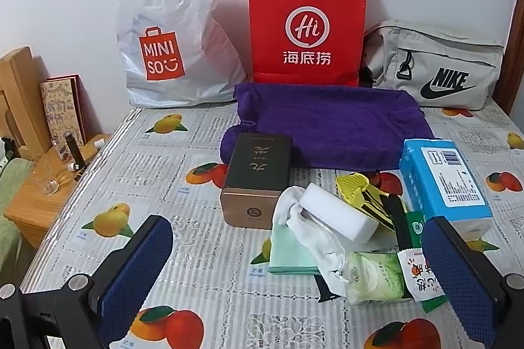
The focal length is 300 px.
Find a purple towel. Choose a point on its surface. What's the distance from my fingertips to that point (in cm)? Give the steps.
Where the fingertips would meet: pixel (297, 210), depth ≈ 13.1 cm
Purple towel: pixel (341, 127), depth ≈ 55.0 cm
Forward = object depth - fingertip depth = 55.0 - 13.1 = 41.9 cm
Right of the fingertips ≈ 8.1 cm
Down from the fingertips ≈ -4.5 cm
Straight-line distance = √(forward² + right² + down²) = √(41.9² + 8.1² + (-4.5)²) = 42.9 cm
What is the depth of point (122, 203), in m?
0.376
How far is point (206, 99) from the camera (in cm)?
57.7
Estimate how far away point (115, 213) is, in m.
0.360
